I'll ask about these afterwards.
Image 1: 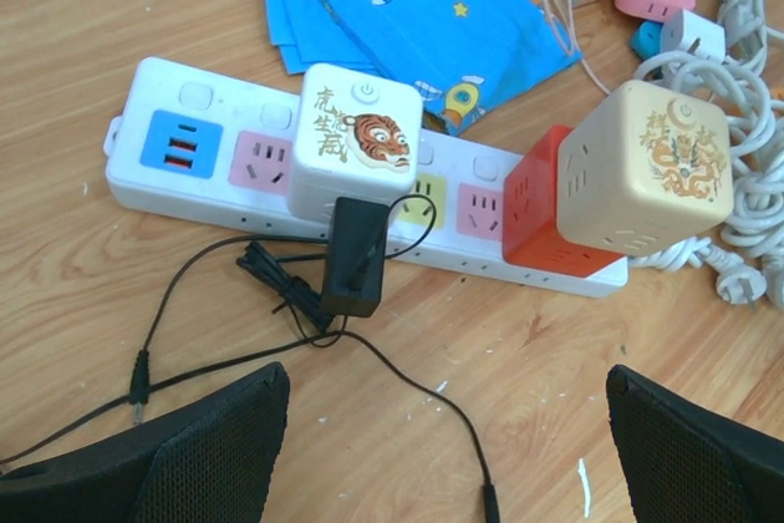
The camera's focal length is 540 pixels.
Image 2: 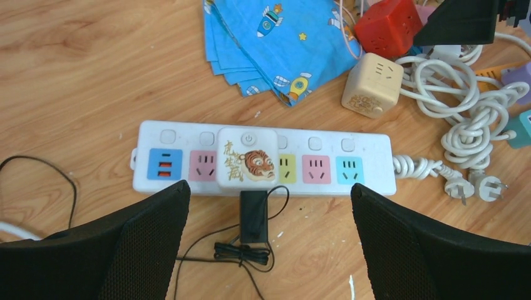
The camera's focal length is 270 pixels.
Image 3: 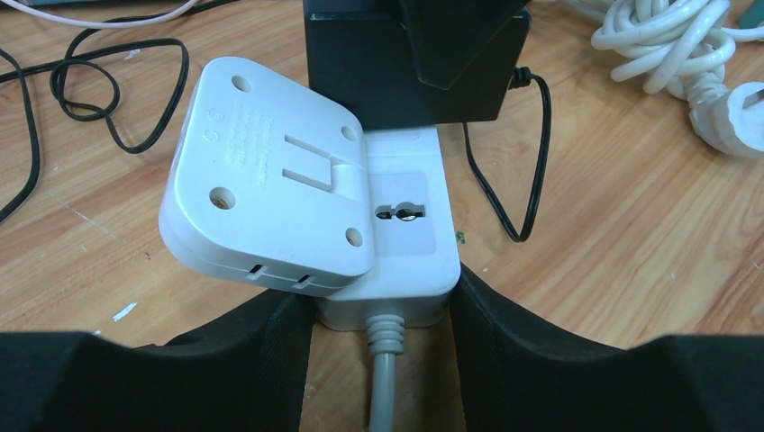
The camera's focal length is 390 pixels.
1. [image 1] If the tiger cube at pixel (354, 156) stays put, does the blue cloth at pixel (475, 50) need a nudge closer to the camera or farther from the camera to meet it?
Closer
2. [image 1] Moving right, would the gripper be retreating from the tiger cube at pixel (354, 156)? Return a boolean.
True
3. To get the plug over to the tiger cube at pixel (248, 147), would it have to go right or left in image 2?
Left
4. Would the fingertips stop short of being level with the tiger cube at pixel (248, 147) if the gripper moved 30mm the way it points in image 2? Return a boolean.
True
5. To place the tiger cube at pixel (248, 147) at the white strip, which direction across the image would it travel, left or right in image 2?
Left
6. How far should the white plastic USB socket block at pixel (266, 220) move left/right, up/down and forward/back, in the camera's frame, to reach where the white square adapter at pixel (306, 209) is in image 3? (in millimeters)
Right 8mm / up 3mm / forward 10mm
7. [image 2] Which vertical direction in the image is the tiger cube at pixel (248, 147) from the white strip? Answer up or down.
Up
